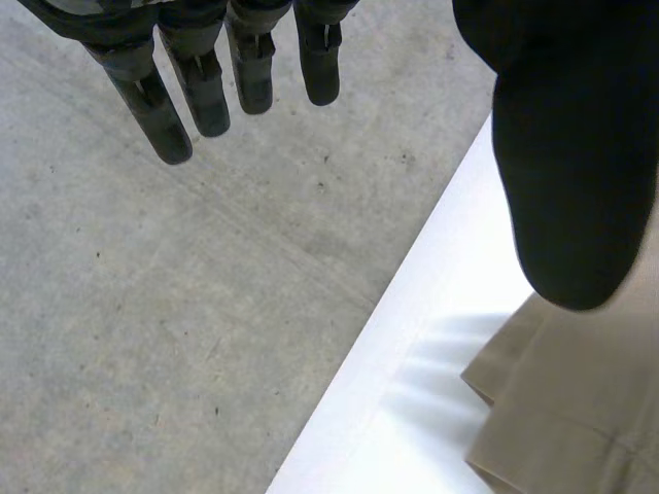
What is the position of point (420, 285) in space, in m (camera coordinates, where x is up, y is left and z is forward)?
(-0.039, -0.099, 0.444)

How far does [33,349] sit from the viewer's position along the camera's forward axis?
17.16 inches

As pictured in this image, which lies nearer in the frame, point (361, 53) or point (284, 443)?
point (284, 443)

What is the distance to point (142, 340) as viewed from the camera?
46.4 centimetres

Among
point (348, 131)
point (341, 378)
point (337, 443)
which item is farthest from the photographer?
point (348, 131)

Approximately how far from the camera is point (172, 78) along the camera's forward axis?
20.58 inches

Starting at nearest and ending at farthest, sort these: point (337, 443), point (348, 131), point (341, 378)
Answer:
point (337, 443)
point (341, 378)
point (348, 131)

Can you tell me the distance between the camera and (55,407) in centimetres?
43.2

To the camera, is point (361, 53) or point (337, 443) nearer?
point (337, 443)

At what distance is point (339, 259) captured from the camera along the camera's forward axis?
0.538 meters

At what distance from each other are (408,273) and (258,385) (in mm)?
227

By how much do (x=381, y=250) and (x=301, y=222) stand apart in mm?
116

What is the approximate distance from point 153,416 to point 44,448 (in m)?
0.109

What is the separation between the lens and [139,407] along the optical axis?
45.2cm

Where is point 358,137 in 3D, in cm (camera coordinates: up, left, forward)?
(16.2, -4.0, 57.7)

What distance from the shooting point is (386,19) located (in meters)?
0.625

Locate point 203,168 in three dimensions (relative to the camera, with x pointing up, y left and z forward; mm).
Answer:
(105, 162, 515)

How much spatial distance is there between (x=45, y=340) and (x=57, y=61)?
0.338 metres

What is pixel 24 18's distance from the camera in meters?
0.495

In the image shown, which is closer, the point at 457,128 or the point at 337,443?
the point at 337,443

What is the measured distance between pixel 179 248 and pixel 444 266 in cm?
31.1

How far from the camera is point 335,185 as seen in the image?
0.555m

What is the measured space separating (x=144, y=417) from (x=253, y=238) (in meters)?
0.241
